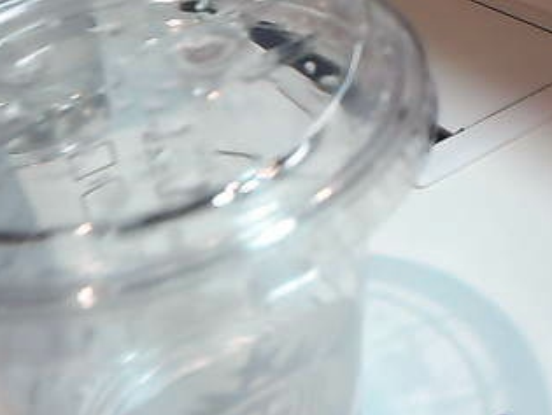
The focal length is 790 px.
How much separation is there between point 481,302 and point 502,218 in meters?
0.036

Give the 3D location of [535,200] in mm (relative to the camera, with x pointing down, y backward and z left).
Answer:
(-2, -255, -82)

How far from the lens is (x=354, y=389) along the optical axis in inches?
7.99

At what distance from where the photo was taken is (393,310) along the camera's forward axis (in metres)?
0.227

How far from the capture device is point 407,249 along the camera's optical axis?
0.805 feet

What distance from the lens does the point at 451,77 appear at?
31.8cm

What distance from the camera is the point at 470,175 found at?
10.59 inches

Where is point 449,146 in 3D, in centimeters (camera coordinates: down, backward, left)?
(-2.2, -28.3, -6.2)

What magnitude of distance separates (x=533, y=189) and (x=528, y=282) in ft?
0.139

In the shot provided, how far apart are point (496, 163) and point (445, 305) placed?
0.223ft

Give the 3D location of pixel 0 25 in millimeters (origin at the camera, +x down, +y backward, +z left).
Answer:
(-34, -146, 51)

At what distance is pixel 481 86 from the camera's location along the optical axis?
1.019 ft

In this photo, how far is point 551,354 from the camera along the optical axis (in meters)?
0.209

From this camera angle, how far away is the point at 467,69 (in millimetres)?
321

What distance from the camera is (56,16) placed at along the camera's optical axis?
14.9 cm
